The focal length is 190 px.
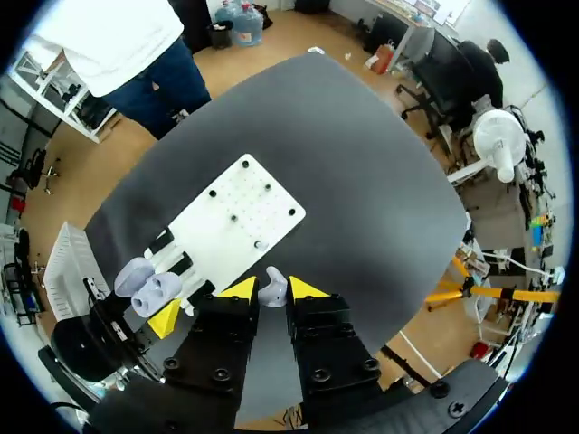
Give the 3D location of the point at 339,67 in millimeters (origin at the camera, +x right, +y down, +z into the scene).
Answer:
(170, -402, 405)

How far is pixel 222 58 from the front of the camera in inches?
51.73

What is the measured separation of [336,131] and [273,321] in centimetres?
39.5

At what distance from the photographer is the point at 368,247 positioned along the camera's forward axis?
1.082 feet

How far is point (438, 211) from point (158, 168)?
2.138 ft

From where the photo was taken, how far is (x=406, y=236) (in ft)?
1.096

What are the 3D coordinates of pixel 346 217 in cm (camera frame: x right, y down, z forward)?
(12.5, 1.2, 33.8)

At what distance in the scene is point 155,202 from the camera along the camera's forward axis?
337 millimetres

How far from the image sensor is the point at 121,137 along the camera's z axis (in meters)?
1.188

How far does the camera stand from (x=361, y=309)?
1.019 feet

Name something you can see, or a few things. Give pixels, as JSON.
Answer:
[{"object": "pale earbud", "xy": [273, 287]}]

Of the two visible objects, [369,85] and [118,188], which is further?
[369,85]

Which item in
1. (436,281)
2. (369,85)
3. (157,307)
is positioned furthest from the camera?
(369,85)

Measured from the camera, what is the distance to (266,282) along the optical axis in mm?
318

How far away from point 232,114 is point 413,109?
1636mm

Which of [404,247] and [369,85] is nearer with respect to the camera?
[404,247]

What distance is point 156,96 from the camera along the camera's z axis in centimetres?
56.4

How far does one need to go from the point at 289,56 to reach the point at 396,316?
1931mm
